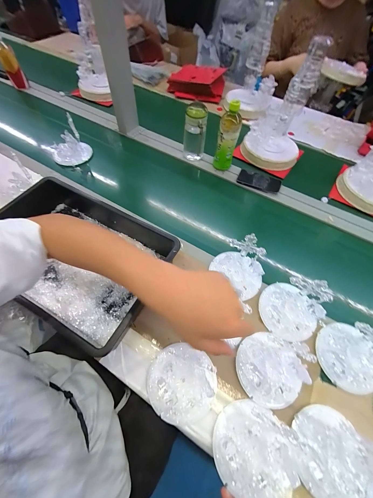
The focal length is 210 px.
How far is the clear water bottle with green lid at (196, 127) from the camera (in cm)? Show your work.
Endpoints: (198, 101), (192, 160)
Real size ≈ 20.3 cm
Apparent size = sqrt((198 - 192)^2 + (160 - 101)^2) = 59 px
Depth = focal length * real size / apparent size = 210 * 20.3 / 59 = 72.3 cm
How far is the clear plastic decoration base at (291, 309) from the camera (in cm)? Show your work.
Endpoints: (259, 299), (333, 299)
Real size ≈ 15.6 cm
Apparent size = 333 - 259 = 74 px
Depth = focal length * real size / apparent size = 210 * 15.6 / 74 = 44.3 cm
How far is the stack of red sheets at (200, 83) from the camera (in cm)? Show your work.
Endpoints: (167, 80), (224, 86)
Real size ≈ 28.7 cm
Apparent size = sqrt((224 - 167)^2 + (86 - 80)^2) = 57 px
Depth = focal length * real size / apparent size = 210 * 28.7 / 57 = 105.7 cm
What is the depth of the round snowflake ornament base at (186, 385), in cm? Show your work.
Endpoints: (182, 342), (182, 427)
Real size ≈ 16.1 cm
Apparent size = 427 - 342 = 85 px
Depth = focal length * real size / apparent size = 210 * 16.1 / 85 = 39.8 cm
